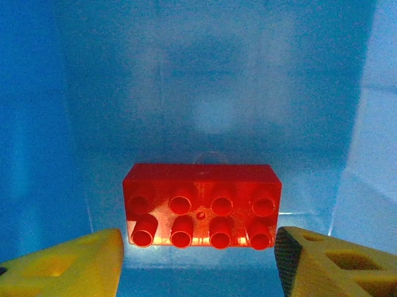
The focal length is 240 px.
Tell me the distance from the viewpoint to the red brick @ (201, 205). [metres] 0.102 metres
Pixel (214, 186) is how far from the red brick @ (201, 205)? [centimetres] 1.0 centimetres
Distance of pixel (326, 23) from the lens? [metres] 0.094 metres
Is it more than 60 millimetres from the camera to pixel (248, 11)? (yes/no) Yes
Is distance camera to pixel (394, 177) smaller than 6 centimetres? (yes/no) No
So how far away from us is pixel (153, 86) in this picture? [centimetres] 10.6 centimetres
